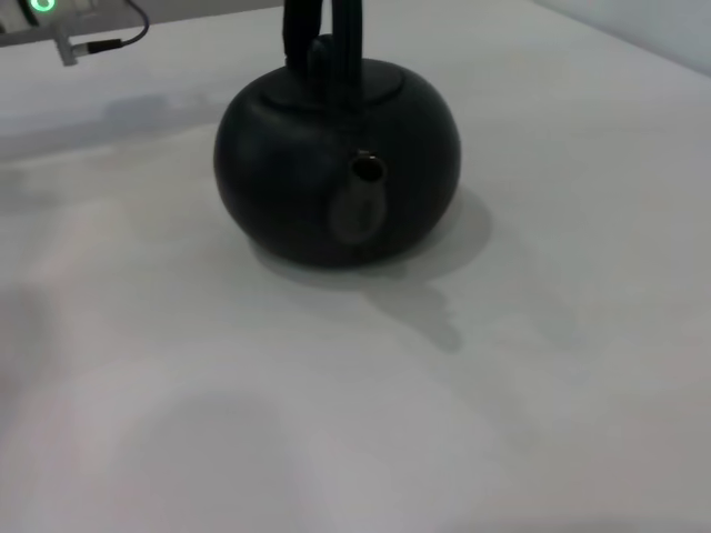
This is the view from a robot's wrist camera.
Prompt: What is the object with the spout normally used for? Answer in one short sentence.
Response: It is normally used for heating or pouring hot water or tea.

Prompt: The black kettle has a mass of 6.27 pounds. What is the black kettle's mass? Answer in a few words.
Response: 6.27 pounds

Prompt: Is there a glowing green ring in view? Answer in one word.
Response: Yes

Prompt: At what distance from the camera does the handle at column 348, row 40 appear?
Response: 0.294 m

Prompt: Work out how far the handle at column 348, row 40 is from the surface at column 192, row 275.
Response: 0.151 m

Prompt: Answer this for the image: the surface at column 402, row 221 closer to the camera than the surface at column 532, row 159? Write 1 for yes and 0 for no.
Response: 1

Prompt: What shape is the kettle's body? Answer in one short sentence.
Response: The body is round, like a slightly flattened ball.

